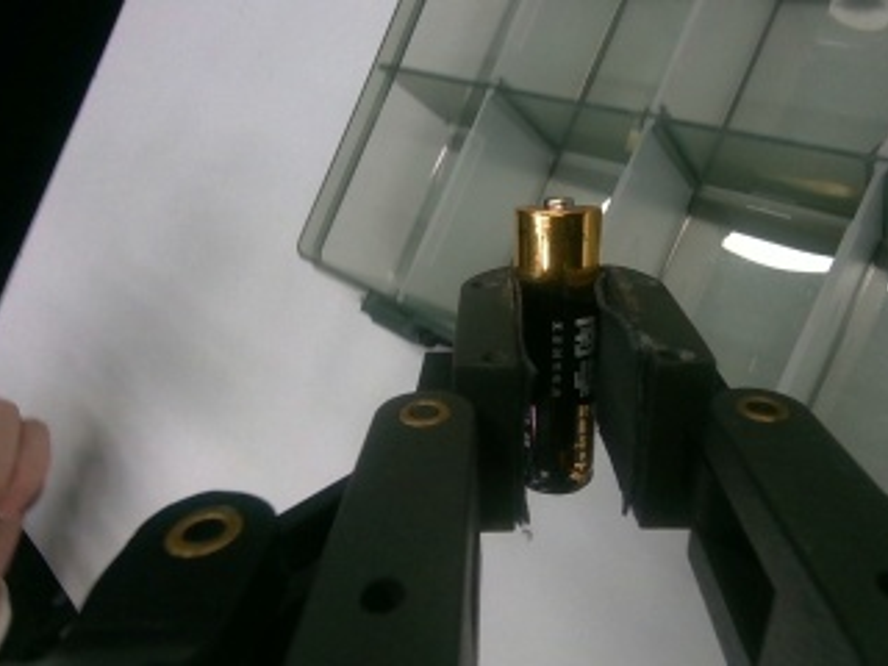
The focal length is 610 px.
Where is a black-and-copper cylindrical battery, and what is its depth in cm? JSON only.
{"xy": [556, 256], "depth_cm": 9.9}
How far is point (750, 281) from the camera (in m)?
0.158
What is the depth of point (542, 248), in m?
0.098
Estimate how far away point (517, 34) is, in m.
0.163
